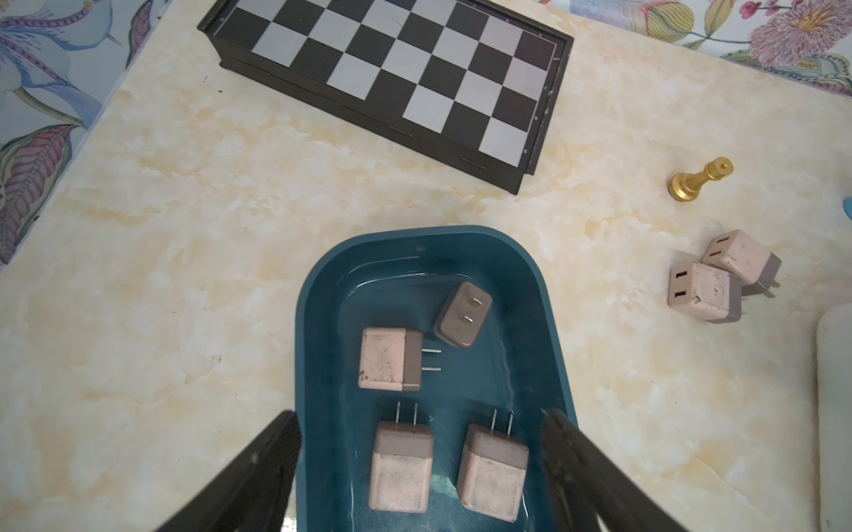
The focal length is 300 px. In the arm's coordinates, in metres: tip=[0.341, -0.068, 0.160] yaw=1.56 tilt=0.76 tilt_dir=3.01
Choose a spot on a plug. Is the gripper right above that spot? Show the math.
Plug: at (705, 292)
Spot straight below the gripper: (404, 387)
Offset right in the picture ≈ 0.257 m
Offset up in the picture ≈ 0.066 m
Picture right, in the arm's axes = (cos(yaw), sin(yaw)) = (cos(1.56), sin(1.56)) = (0.011, 1.000)
Picture up, in the arm's axes = (-sin(yaw), cos(yaw)) = (-1.000, 0.011)
Move = offset right × picture right + offset up × picture up = 0.257 × (0.011, 1.000) + 0.066 × (-1.000, 0.011) = (-0.063, 0.258) m
New position = tip + move = (0.341, -0.068) + (-0.063, 0.258) = (0.278, 0.190) m
Length of the move = √((-0.063)² + 0.258²) = 0.266 m
Lined up (within 0.02 m)? 0.266 ≥ 0.02, so no
